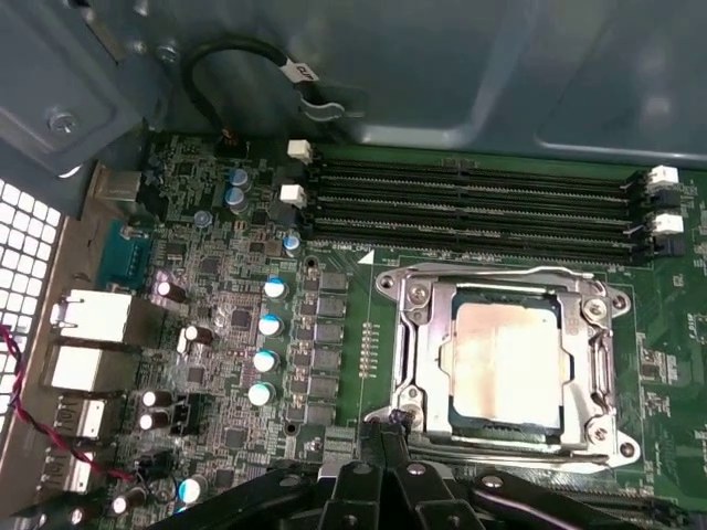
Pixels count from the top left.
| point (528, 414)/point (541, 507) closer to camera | point (541, 507) |
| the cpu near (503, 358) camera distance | 16.7 centimetres |
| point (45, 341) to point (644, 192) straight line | 23.3 centimetres |
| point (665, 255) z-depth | 16.7 centimetres |
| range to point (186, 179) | 19.8 centimetres |
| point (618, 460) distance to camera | 16.2 centimetres |
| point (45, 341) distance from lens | 14.9 centimetres |
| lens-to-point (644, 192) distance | 17.6 centimetres |
